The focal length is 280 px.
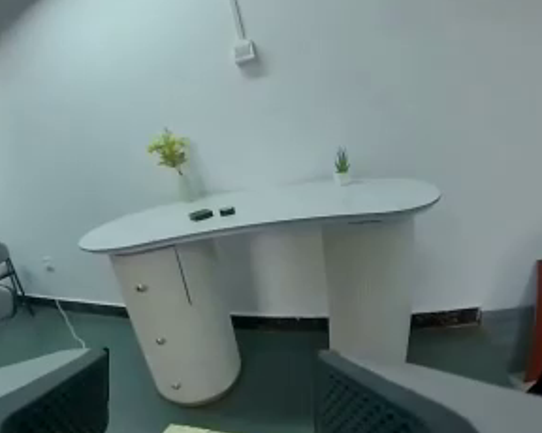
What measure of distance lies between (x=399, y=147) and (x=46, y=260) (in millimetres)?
2264

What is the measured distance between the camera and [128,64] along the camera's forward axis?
44.96 inches

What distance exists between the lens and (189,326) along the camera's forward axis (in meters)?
0.877

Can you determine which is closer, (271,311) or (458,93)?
(458,93)

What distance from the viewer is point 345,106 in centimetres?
106.1

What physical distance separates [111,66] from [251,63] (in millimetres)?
712

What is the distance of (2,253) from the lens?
1485mm

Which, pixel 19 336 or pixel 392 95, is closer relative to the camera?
pixel 392 95

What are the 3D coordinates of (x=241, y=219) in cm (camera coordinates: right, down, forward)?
(-8.0, 0.8, 78.5)

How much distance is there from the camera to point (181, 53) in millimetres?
1095

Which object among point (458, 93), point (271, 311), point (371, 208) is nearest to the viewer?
point (371, 208)

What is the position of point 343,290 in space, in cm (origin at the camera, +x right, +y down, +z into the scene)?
(22.3, 22.4, 85.7)

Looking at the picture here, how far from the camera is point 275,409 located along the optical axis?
94.0 cm

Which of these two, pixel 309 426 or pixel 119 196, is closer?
pixel 309 426

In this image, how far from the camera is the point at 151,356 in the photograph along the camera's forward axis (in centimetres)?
91.2

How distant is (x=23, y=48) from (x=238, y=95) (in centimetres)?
148.7

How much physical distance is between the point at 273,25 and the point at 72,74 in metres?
1.095

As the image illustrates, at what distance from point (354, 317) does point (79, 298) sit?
181.1 cm

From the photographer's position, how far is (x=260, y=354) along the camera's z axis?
123.3 cm

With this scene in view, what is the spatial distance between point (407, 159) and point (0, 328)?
111.33 inches

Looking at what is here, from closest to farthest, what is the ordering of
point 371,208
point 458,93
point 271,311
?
point 371,208, point 458,93, point 271,311

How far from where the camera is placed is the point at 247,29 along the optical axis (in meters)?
1.030

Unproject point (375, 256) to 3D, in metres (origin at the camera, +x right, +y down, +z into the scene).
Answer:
(0.282, 0.108, 0.761)
